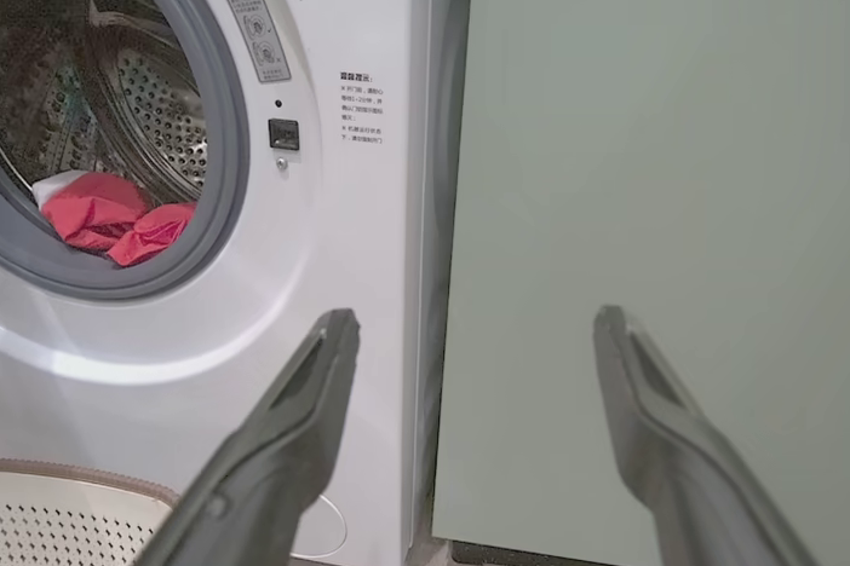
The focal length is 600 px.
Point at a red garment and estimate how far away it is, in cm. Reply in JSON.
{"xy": [130, 247], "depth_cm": 58.7}
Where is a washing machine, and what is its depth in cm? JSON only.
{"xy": [243, 51], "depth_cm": 43.7}
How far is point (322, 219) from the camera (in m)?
0.466
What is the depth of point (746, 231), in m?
0.446
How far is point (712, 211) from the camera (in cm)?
44.2
